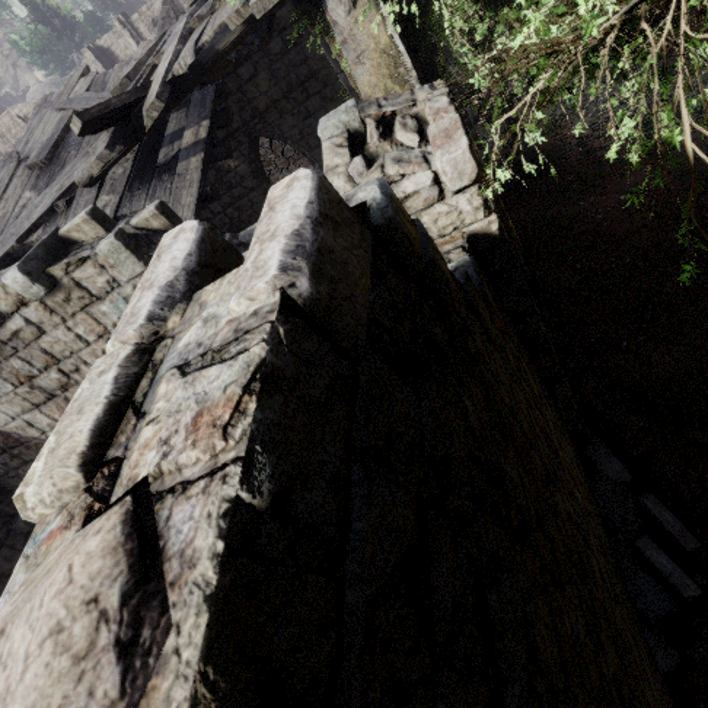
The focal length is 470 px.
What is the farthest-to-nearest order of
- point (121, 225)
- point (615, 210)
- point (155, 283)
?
1. point (615, 210)
2. point (121, 225)
3. point (155, 283)

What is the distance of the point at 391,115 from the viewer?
14.8 feet

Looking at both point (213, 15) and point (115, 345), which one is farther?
point (213, 15)

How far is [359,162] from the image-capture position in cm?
418

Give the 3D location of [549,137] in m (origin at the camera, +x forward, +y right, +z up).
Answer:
(15.09, 6.62, 7.30)

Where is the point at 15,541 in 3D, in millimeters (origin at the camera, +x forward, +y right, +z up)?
(9171, -6244, -3452)

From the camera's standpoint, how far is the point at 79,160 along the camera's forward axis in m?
9.87

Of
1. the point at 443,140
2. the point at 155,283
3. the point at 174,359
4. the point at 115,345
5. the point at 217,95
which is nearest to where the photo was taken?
the point at 174,359

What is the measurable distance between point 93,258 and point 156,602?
5.28m

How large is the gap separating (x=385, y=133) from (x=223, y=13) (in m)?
4.16

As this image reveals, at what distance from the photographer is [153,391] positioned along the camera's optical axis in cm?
125

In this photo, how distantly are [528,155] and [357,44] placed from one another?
9931 mm

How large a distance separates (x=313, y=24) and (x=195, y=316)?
798cm

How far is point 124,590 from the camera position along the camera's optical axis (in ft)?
2.54

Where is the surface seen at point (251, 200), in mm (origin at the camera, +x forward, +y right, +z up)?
(15156, -3278, 4993)

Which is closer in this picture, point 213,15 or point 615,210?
point 213,15

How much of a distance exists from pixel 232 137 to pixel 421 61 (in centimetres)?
799

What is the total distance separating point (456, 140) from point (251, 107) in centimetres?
1114

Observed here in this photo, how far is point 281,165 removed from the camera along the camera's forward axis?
907 inches

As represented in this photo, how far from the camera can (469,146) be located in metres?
3.64

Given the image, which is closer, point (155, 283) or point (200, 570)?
point (200, 570)

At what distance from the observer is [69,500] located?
1.15m

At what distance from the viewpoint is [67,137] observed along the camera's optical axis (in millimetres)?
11189
